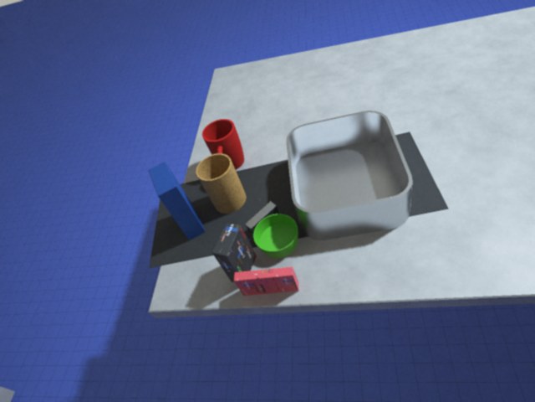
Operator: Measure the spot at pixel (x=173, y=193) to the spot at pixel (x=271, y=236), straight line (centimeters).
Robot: 19.0
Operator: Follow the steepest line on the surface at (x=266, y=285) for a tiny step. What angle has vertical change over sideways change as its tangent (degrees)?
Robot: 90
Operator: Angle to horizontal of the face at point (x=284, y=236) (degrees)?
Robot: 0
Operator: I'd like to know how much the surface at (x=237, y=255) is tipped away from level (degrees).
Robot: 90
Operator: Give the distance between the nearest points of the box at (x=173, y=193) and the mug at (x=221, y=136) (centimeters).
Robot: 9.0
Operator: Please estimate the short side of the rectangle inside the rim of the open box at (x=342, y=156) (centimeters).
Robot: 18.6
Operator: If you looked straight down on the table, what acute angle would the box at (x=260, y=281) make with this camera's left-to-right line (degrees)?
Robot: 1
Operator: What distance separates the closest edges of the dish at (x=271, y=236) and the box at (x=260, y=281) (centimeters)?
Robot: 4.5
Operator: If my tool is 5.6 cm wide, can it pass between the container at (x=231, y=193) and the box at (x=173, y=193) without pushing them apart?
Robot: No.
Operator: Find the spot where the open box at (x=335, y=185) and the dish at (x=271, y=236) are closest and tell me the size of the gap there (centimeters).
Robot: 0.7
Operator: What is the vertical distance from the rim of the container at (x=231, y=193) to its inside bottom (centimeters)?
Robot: 9.6
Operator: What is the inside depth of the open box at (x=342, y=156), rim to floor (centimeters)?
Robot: 7.6
